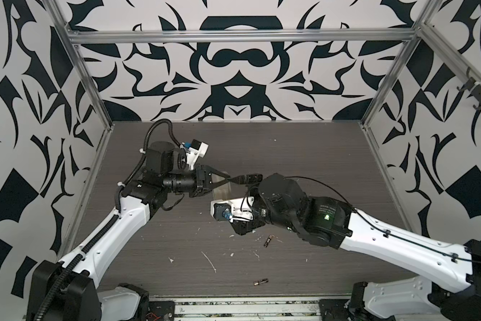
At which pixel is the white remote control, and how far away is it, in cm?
(224, 192), 71.0 cm
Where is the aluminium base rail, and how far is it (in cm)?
(214, 314), 76.6 cm
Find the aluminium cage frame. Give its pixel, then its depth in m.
(412, 34), 0.935 m
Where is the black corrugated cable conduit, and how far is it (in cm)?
(42, 313), 36.2 cm
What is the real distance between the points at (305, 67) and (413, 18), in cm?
37.4
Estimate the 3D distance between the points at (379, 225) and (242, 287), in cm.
48.9
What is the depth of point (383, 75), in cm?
109.6
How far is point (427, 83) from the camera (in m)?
0.908
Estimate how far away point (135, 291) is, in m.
0.655
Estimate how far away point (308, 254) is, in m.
0.864
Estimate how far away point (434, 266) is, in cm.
41.7
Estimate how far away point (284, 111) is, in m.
1.240
